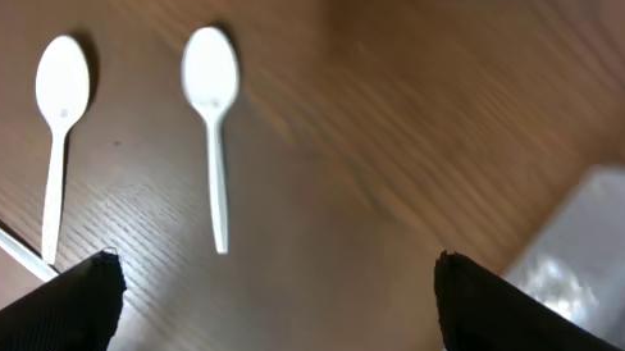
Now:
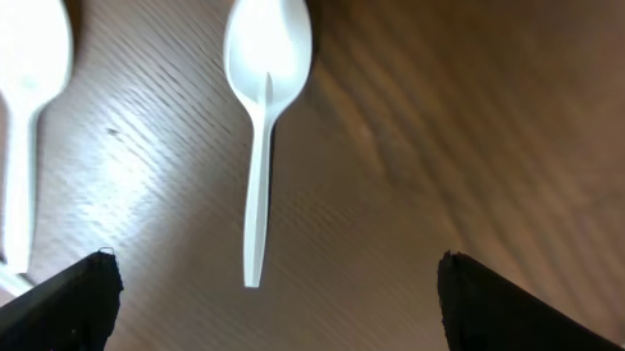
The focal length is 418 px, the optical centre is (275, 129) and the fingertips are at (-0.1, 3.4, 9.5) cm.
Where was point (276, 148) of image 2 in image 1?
[225, 139]
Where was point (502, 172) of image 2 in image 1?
[379, 140]
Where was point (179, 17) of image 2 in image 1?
[156, 65]
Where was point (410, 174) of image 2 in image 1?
[317, 147]
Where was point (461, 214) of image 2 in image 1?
[360, 174]
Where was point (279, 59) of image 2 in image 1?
[218, 79]
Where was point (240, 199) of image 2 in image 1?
[205, 181]
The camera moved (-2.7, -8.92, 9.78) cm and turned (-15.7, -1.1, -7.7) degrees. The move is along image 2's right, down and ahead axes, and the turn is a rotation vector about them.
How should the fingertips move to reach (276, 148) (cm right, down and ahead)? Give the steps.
Same point in image 1: (225, 139)
Lens distortion: small
With the camera's turn undone = (225, 139) rotated by (15.7, 1.1, 7.7) degrees = (239, 16)
Shift in y = 16 - 148 = -132 px
Pixels from centre = 16 - 129 = -113 px
Depth = (focal length * move down - pixels from centre * move ahead) / shift = (418 * (-8.92) - (-113) * 9.78) / (-132) = (-3728.56 - (-1105.14)) / (-132) = -2623.42 / (-132) = 19.9 cm
Right of the camera = (x - centre x) * depth / focal length = (276 - 275) * 19.9 / 418 = 0.0 cm
Down from the camera = (y - centre y) * depth / focal length = (148 - 129) * 19.9 / 418 = 0.9 cm
From the fingertips = (right, down, depth) - fingertips = (0.0, 0.9, 19.9) - (-0.1, 3.4, 9.5) = (0.1, -2.5, 10.4) cm
Is that point where the fingertips would close? no
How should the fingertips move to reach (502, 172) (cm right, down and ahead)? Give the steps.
Same point in image 1: (379, 140)
Lens distortion: small
With the camera's turn undone = (379, 140) rotated by (15.7, 1.1, 7.7) degrees = (396, 39)
Shift in y = 39 - 172 = -133 px
Pixels from centre = 39 - 129 = -90 px
Depth = (focal length * move down - pixels from centre * move ahead) / shift = (418 * (-8.92) - (-90) * 9.78) / (-133) = (-3728.56 - (-880.2)) / (-133) = -2848.36 / (-133) = 21.4 cm
Right of the camera: about 11.8 cm
Down from the camera: about 2.2 cm
From the fingertips = (right, down, depth) - fingertips = (11.8, 2.2, 21.4) - (-0.1, 3.4, 9.5) = (11.9, -1.2, 11.9) cm
Is that point where the fingertips would close? no
